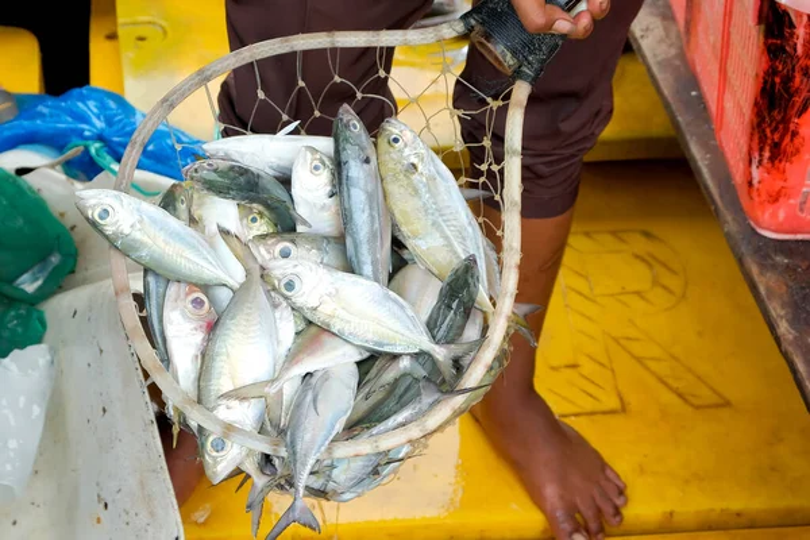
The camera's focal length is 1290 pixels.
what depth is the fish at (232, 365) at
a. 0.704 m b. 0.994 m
b
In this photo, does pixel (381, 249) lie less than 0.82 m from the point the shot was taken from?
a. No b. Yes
a
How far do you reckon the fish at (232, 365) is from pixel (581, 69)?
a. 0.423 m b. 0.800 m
a
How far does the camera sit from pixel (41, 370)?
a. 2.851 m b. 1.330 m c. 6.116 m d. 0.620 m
b
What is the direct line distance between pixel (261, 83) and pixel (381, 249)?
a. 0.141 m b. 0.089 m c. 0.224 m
c
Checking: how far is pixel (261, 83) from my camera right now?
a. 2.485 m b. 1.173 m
b
